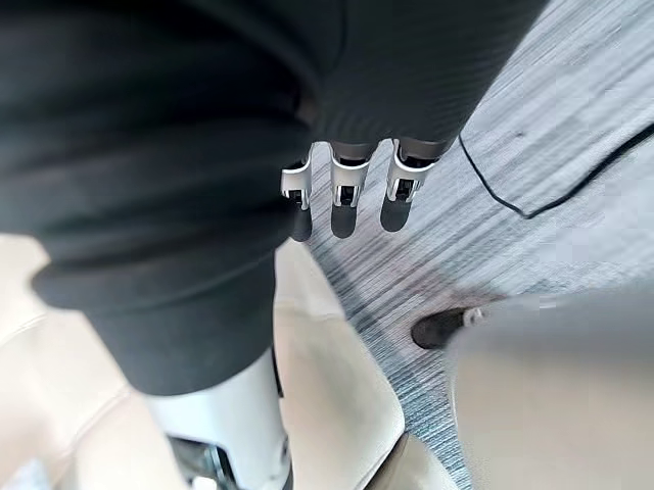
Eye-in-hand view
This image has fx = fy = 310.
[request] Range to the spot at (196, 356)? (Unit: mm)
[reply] 59 mm.
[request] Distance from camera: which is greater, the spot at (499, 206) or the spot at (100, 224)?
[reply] The spot at (499, 206).
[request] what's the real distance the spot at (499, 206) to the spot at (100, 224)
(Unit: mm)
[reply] 622 mm.
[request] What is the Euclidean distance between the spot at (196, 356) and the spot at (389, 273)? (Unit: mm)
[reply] 573 mm.
